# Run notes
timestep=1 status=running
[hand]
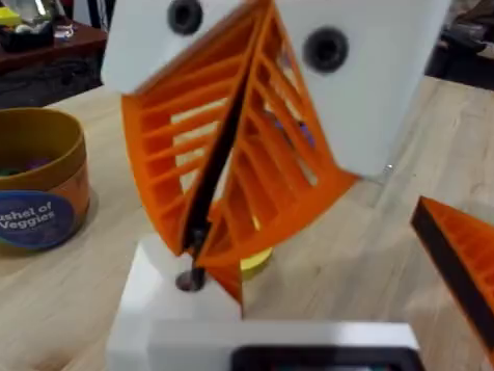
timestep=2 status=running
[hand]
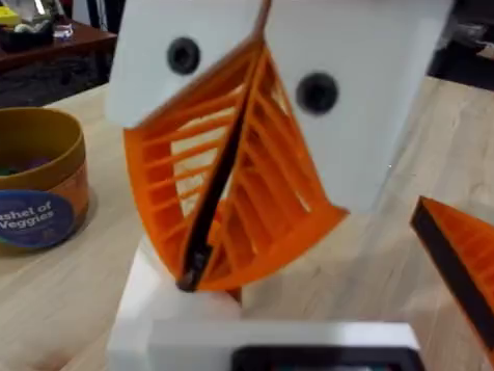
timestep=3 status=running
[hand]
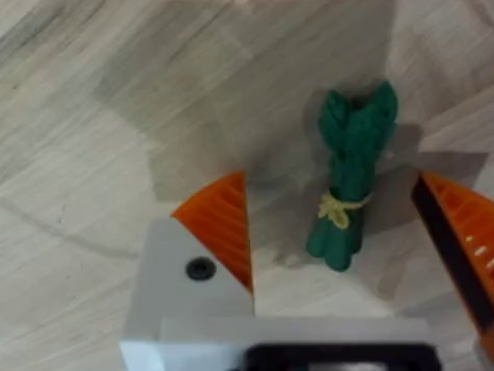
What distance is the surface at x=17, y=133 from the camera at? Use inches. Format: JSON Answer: {"answer_in": 7.3}
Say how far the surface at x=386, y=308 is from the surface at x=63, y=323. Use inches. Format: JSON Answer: {"answer_in": 8.5}
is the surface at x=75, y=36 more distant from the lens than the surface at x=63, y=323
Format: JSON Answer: {"answer": false}
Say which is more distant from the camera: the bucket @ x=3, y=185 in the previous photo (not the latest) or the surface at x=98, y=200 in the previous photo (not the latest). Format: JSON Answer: {"answer": "surface at x=98, y=200 in the previous photo (not the latest)"}
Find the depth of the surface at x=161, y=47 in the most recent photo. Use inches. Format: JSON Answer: {"answer_in": 6.5}
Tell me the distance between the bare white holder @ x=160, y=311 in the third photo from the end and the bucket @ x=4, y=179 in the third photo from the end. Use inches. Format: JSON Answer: {"answer_in": 10.2}
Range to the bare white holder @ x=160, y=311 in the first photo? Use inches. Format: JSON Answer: {"answer_in": 4.7}
